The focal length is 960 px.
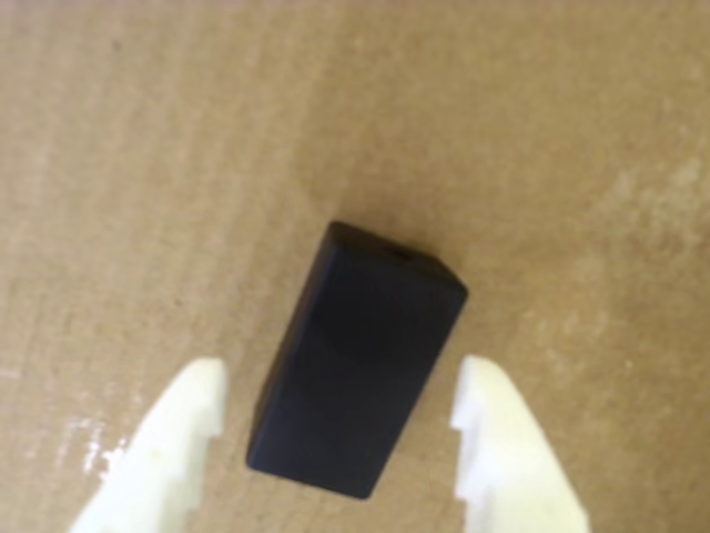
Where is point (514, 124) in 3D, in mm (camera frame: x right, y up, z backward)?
(21, 18, -126)

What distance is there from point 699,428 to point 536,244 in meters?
0.04

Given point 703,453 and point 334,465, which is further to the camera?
point 703,453

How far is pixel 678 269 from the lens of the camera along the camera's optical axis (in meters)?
0.14

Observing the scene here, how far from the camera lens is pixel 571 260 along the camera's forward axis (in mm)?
134

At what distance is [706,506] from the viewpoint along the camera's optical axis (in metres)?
0.16

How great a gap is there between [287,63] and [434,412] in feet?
0.18

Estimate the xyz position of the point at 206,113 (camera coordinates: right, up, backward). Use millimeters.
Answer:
(-20, 18, -121)

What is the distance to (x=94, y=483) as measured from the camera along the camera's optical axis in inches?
5.46

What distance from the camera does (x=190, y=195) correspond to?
124mm

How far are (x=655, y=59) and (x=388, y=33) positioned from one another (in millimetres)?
36

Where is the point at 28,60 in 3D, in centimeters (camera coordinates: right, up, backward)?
(-4.1, 2.4, -11.7)

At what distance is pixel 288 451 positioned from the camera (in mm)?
123

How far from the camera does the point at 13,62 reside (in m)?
0.12

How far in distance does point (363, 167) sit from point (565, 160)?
2.8cm

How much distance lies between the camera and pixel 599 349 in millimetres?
140

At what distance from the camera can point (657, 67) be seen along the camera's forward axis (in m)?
0.13

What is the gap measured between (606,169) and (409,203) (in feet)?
0.09

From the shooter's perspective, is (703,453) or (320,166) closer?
(320,166)

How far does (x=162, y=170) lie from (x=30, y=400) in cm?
3.9
